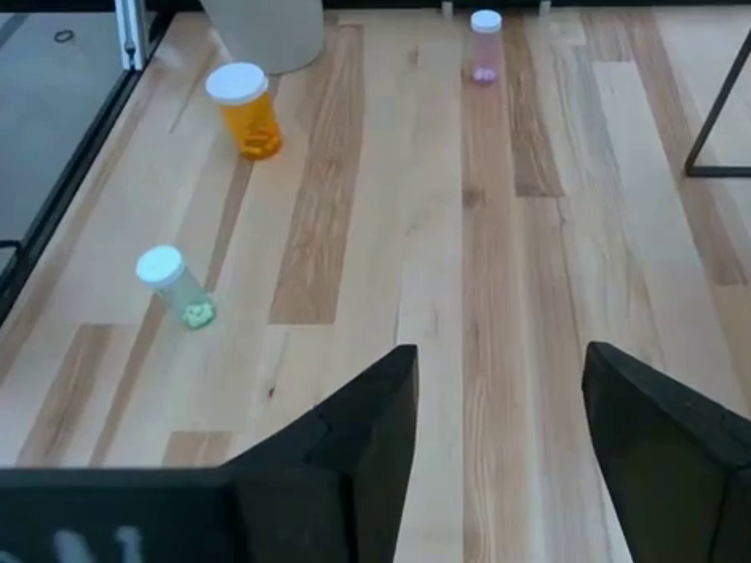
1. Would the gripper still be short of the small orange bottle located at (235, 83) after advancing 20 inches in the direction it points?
No.
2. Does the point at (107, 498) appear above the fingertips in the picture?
No.
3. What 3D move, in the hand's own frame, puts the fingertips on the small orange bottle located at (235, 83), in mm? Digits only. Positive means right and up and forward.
-179, 56, 327
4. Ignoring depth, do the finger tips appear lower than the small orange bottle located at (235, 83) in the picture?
Yes.
